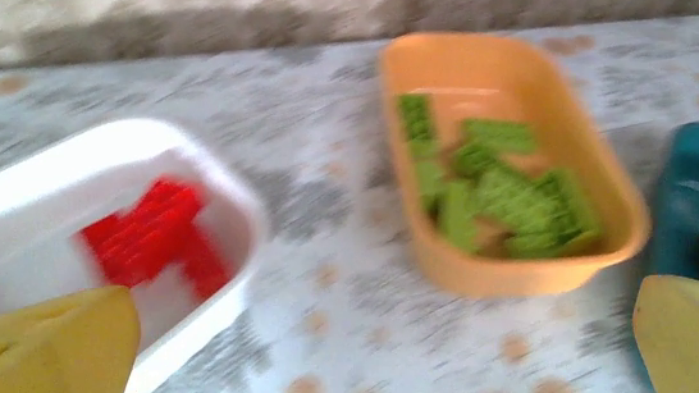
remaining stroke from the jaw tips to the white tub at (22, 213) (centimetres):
19.4
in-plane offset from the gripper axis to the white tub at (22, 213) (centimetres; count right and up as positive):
-23.3, -12.0
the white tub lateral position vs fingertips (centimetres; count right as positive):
-23.3
